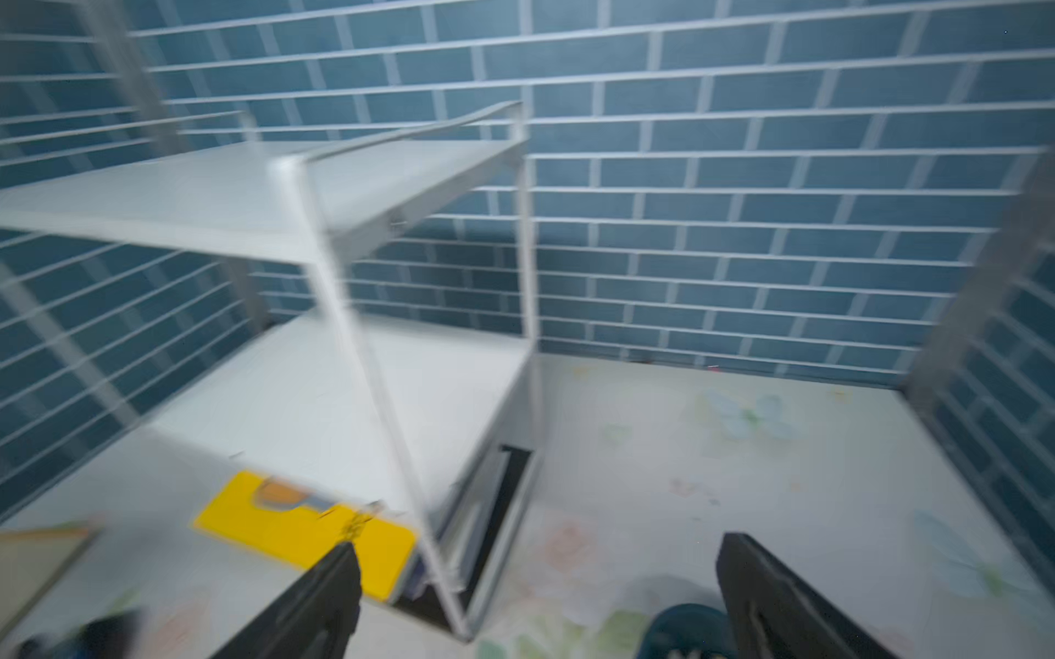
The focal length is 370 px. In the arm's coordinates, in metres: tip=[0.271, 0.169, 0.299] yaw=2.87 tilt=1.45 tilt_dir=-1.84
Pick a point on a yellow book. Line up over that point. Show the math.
Yellow book: at (276, 518)
Where the gripper would land: below the picture
Error right in the picture ≈ -0.242 m
Error up in the picture ≈ 0.140 m
Picture right, in the arm's axes = (cos(yaw), sin(yaw)) = (cos(2.87), sin(2.87)) = (-0.963, 0.268)
Picture up, in the arm's axes = (-sin(yaw), cos(yaw)) = (-0.268, -0.963)
Move = error right × picture right + error up × picture up = -0.242 × (-0.963, 0.268) + 0.140 × (-0.268, -0.963) = (0.196, -0.200) m
New position = tip + move = (0.271, 0.169) + (0.196, -0.200) = (0.467, -0.031) m
Distance to move = √(0.196² + (-0.200)²) = 0.280 m
Already lined up (within 0.02 m)? 0.280 ≥ 0.02, so no
